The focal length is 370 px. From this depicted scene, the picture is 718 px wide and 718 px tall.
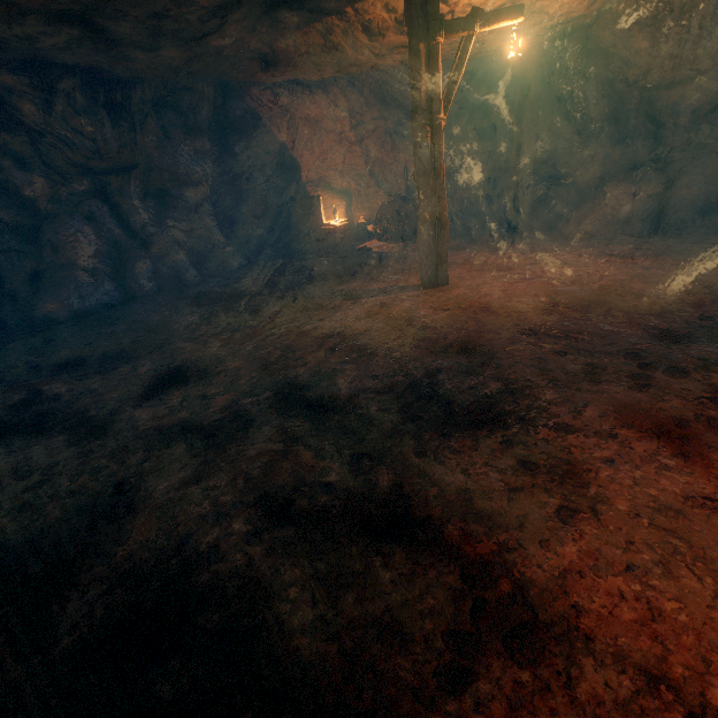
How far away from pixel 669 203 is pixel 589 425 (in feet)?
29.9

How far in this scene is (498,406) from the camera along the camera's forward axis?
3693 millimetres

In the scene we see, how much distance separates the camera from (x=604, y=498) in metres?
2.56

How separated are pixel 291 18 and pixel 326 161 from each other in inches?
333

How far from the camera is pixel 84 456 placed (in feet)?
12.8

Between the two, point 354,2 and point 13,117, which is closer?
point 354,2

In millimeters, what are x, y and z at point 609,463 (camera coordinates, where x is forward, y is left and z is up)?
(2822, -1926, -800)

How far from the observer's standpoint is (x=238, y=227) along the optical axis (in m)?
13.5

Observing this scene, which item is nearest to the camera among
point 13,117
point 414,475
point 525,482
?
point 525,482

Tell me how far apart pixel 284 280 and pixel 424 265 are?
3975 mm

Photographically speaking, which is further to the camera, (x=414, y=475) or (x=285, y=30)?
(x=285, y=30)

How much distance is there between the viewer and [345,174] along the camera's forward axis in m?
15.2

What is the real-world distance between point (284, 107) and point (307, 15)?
251 inches

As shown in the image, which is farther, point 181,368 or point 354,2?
point 354,2

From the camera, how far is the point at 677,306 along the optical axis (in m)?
5.08

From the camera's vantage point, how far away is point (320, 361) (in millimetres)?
5071

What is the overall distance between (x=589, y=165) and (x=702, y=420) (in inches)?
389

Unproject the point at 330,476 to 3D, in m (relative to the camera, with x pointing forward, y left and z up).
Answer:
(3.11, 0.24, -0.99)

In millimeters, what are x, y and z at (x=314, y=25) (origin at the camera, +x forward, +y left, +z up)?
(6857, 824, 6234)

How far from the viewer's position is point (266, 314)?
275 inches

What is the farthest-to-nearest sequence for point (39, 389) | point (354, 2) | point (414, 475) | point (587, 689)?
point (354, 2) > point (39, 389) > point (414, 475) > point (587, 689)

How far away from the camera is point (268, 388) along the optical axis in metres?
4.71

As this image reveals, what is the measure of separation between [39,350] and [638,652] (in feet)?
30.9
